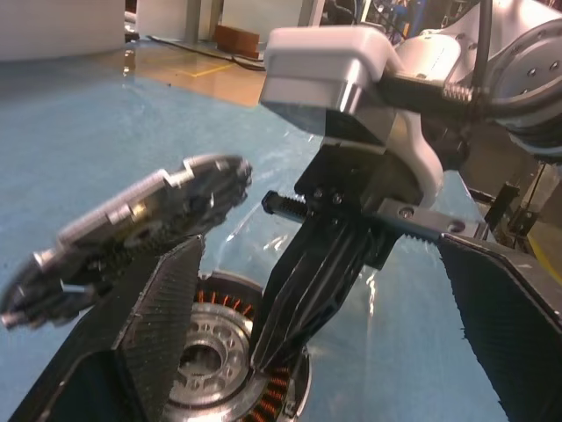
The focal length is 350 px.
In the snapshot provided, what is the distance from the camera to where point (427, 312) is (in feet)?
0.77

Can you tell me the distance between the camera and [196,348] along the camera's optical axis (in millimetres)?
147

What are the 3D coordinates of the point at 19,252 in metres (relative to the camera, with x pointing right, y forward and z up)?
(-0.159, 0.208, -0.023)

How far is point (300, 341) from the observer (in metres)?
0.14

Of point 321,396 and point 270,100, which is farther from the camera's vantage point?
point 321,396

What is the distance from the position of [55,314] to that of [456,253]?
0.389 feet

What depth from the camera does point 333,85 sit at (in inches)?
4.13

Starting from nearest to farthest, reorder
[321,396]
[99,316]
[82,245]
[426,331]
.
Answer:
[99,316], [82,245], [321,396], [426,331]

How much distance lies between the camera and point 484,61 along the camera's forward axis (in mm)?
165

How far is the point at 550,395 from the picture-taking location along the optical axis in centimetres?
6.1

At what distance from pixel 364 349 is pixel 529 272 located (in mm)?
143

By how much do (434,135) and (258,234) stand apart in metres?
0.15

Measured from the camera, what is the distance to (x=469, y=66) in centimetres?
17.8

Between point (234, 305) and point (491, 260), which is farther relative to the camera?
point (234, 305)

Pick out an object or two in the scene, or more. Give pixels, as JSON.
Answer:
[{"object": "lid", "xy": [132, 225]}]

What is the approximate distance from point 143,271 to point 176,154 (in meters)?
0.32

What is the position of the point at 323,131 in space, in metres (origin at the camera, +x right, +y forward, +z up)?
(0.017, 0.146, 0.035)

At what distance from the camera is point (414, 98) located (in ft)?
0.35
